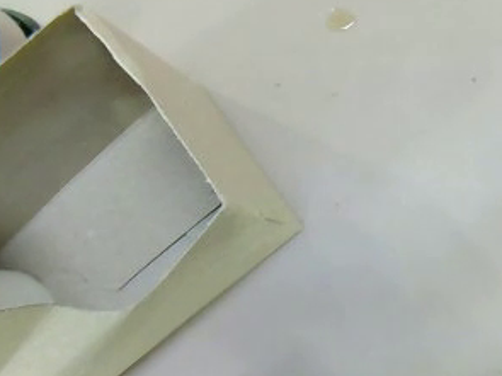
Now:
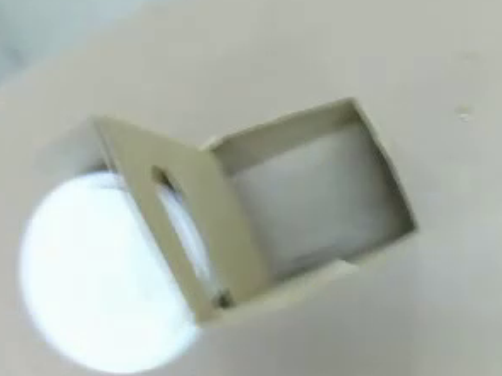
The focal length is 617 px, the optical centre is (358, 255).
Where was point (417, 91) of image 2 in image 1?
[254, 10]
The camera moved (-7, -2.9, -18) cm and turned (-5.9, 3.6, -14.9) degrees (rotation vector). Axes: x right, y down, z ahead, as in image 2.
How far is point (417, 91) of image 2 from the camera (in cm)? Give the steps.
Match in image 1: (254, 10)
Lens distortion: too large to triangulate
Depth ~ 42.2 cm
